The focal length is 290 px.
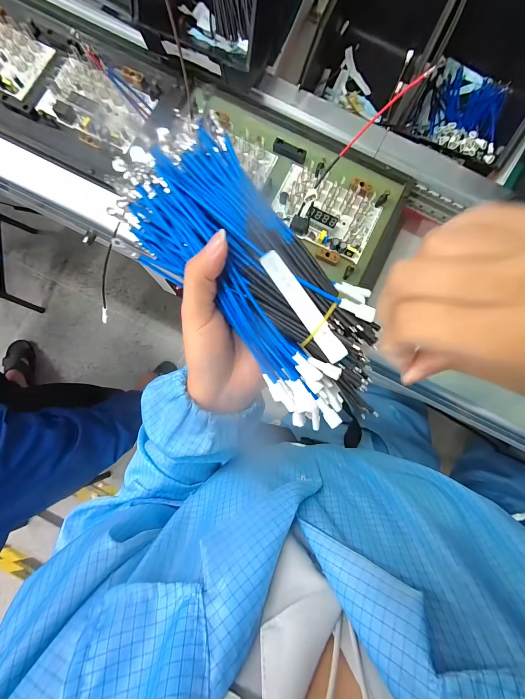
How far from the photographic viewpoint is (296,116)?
0.389m

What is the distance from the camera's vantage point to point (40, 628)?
0.156 meters

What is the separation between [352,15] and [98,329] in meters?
1.147

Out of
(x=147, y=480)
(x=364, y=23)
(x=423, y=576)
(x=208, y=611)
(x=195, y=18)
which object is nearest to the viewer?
(x=208, y=611)

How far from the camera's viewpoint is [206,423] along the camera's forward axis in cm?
20.7

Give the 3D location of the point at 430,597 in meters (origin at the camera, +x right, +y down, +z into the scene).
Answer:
(0.098, 0.145, 0.167)

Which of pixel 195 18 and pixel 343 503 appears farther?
pixel 195 18

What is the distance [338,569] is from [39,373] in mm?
1276

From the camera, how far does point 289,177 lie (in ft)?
1.259

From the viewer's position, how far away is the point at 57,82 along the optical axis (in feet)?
1.265

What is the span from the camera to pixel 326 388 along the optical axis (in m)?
0.203

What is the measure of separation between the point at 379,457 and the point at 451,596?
15.0 centimetres

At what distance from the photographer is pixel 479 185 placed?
40.4 cm

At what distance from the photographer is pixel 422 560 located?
0.611 ft

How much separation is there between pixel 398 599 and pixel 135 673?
132 mm

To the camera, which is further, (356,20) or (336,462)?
(356,20)

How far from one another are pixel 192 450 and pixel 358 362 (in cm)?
13.4

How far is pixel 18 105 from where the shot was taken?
37.8 cm

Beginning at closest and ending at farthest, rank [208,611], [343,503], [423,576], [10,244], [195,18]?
[208,611]
[423,576]
[343,503]
[195,18]
[10,244]

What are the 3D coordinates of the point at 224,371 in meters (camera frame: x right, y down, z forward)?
(-0.026, 0.015, 0.199)

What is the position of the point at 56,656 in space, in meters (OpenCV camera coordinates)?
(-0.104, 0.156, 0.145)

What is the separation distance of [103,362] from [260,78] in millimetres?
1069

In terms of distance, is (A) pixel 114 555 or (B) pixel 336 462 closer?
(A) pixel 114 555
